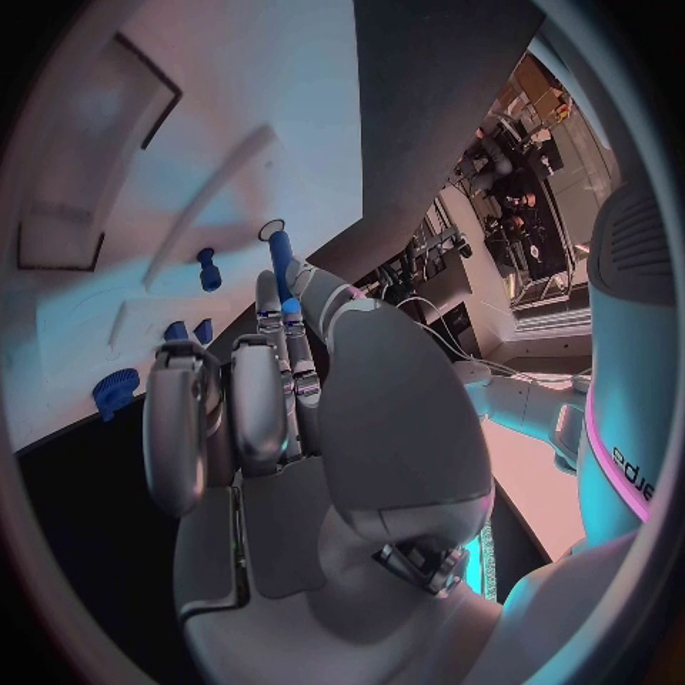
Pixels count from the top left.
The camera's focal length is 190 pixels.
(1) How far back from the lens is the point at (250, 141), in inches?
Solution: 2.6 inches
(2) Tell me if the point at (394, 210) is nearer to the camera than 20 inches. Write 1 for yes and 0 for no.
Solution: 1
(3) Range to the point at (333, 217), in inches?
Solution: 7.1 inches
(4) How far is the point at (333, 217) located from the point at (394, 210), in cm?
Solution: 13.5 centimeters
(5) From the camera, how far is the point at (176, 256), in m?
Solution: 0.087 meters
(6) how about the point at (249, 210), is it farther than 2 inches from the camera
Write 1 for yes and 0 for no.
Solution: 1
